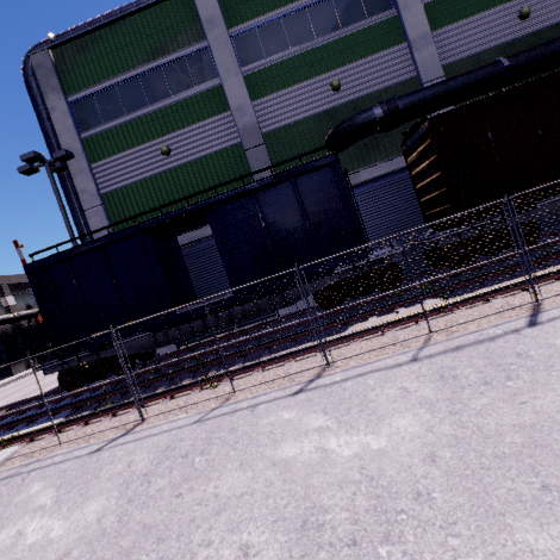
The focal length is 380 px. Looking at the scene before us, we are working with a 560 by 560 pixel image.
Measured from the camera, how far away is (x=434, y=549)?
3.16 meters

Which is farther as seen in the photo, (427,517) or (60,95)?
(60,95)

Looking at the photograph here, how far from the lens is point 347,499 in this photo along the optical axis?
410 centimetres

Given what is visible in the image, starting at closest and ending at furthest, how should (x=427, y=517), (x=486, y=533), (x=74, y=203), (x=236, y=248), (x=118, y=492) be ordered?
1. (x=486, y=533)
2. (x=427, y=517)
3. (x=118, y=492)
4. (x=236, y=248)
5. (x=74, y=203)

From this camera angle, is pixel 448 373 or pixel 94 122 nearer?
pixel 448 373

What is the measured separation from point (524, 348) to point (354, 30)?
1583 cm

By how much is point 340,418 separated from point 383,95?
15327mm

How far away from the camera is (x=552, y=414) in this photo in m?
4.48

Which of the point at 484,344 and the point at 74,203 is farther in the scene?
the point at 74,203

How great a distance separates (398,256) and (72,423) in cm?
1029

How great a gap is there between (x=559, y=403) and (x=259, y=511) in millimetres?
3765

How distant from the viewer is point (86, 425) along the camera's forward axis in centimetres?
899

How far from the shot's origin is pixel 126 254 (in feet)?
41.0

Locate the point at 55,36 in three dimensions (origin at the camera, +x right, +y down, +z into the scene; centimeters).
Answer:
(-1084, -1171, 1806)

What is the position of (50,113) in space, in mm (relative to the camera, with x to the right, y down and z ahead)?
(-10645, -7677, 17312)

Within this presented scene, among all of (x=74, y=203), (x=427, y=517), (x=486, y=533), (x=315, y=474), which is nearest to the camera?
(x=486, y=533)

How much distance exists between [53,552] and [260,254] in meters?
8.95

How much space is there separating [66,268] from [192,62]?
36.0 feet

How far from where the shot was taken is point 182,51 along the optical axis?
672 inches

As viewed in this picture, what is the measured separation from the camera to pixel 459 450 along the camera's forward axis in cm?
434

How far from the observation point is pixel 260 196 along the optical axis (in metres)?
12.2

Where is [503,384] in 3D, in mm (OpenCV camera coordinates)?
(3151, 1482, 5519)

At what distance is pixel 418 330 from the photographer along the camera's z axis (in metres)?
7.99
